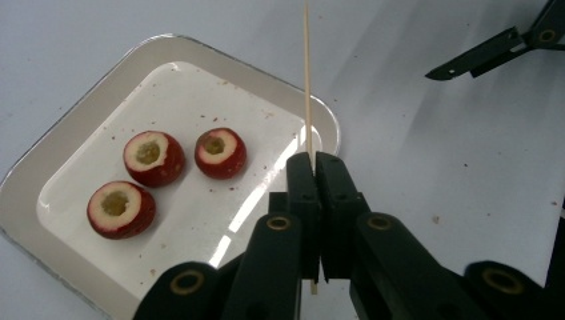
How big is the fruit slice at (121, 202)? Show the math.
Real size ≈ 2.8 cm
Opposite edges: (121, 182), (121, 238)
Size in the image = 238 - 182 = 56 px
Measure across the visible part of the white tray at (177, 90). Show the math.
Real size ≈ 15.1 cm
Opposite edges: (60, 276), (263, 74)
Size in the image = √((263 - 60)² + (276 - 74)²) = 286 px
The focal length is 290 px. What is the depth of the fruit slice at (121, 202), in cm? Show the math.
Depth = focal length · real size / size in the image = 290 · 2.8 / 56 = 14.5 cm
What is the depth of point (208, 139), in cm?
15.9
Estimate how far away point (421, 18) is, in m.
0.220
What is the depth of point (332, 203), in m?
0.075
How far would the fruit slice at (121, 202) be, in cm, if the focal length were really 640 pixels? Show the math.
Depth = focal length · real size / size in the image = 640 · 2.8 / 56 = 32.0 cm
